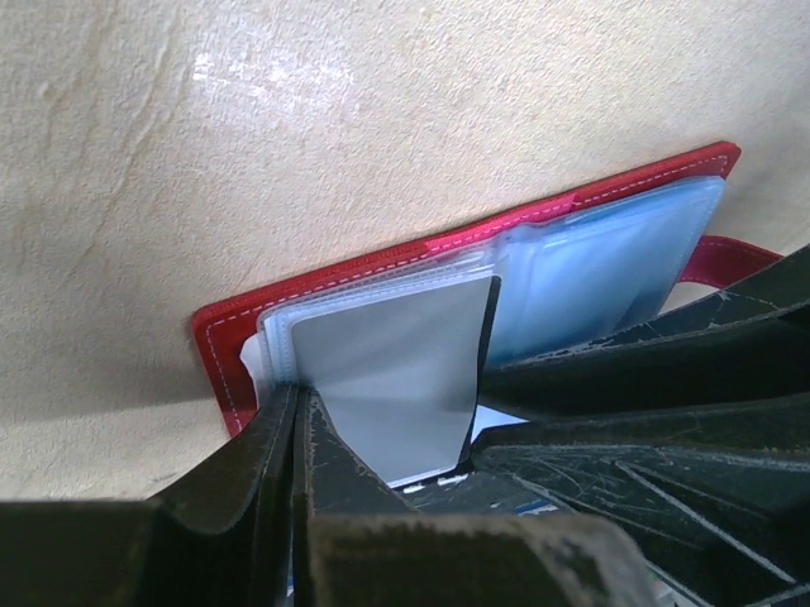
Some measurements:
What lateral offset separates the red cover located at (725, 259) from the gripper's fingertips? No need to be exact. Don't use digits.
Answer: Fourteen centimetres to the right
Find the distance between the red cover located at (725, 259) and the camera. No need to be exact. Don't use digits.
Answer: Eighteen centimetres
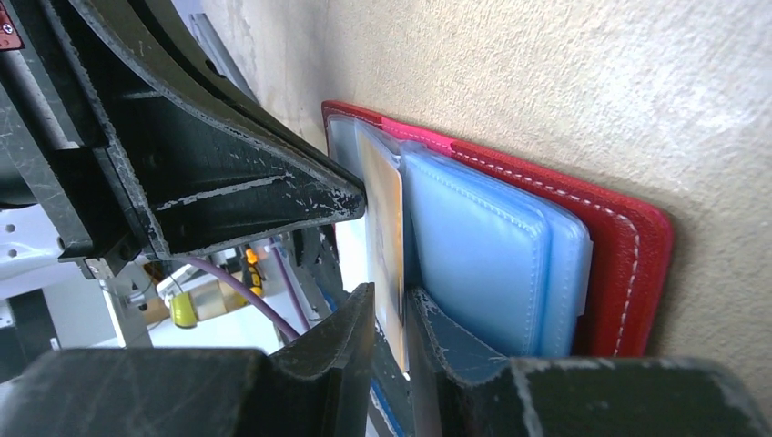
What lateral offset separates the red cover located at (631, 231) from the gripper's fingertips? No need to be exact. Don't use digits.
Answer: Four centimetres to the right
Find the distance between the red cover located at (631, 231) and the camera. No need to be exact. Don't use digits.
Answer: Seven centimetres
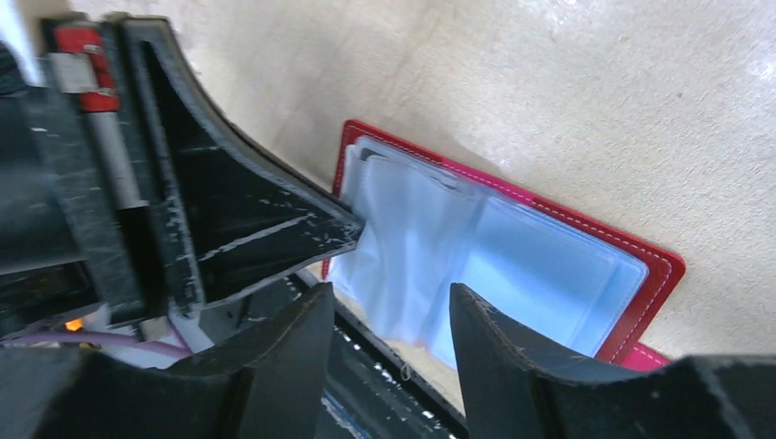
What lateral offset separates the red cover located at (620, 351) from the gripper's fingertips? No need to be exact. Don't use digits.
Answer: Nine centimetres to the right
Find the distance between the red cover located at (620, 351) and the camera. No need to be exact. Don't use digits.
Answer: Sixteen centimetres
